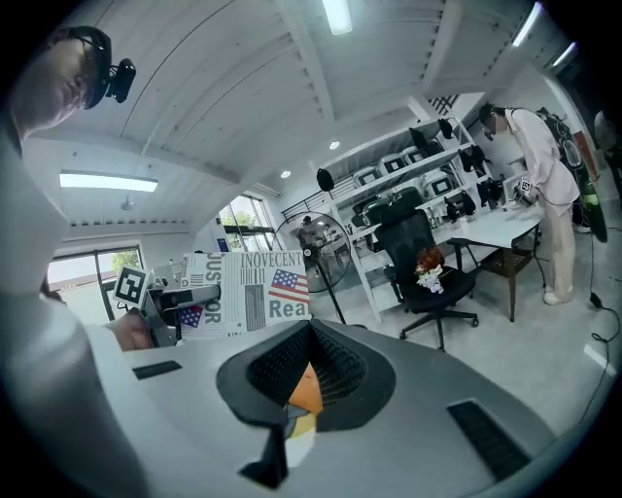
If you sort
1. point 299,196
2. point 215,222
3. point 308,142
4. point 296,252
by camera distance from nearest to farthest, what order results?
point 296,252
point 308,142
point 215,222
point 299,196

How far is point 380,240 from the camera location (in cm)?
132.1

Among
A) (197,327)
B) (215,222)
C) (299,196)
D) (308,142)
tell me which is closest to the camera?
(197,327)

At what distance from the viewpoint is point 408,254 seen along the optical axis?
3.883 ft

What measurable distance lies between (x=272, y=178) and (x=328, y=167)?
643.9cm

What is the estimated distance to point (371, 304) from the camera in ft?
4.971

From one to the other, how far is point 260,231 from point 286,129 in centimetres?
519.3

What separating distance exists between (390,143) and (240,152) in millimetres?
2138

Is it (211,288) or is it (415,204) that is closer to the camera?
(211,288)

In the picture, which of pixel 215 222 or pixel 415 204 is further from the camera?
pixel 215 222

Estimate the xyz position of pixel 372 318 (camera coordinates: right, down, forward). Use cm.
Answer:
(78.9, 87.2, 163.0)

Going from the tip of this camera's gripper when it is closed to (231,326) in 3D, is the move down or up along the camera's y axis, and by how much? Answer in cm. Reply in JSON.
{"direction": "down", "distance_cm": 9.0}

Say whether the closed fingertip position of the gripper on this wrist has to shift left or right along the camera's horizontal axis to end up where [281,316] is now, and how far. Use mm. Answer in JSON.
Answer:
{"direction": "left", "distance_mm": 47}

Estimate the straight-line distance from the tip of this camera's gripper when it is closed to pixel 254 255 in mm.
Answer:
216

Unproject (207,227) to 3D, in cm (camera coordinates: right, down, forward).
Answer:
(-291.0, -59.9, 371.8)

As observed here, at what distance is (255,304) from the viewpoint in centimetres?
26.2

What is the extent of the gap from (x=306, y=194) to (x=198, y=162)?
6632 millimetres

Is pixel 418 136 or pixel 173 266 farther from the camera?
pixel 173 266

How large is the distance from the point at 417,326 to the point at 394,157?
5.738 feet

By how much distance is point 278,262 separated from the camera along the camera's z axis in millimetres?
306

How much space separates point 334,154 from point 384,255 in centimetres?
651.1

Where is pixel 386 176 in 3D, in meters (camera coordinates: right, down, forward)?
(0.797, -0.735, 1.323)

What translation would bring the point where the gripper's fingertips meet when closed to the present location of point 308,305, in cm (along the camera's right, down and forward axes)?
(0.6, 7.0, 19.3)

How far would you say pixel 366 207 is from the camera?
1.536 metres

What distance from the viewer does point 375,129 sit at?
15.906 feet

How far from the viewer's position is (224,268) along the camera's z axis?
26.1cm

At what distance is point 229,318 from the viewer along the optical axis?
23.6 centimetres
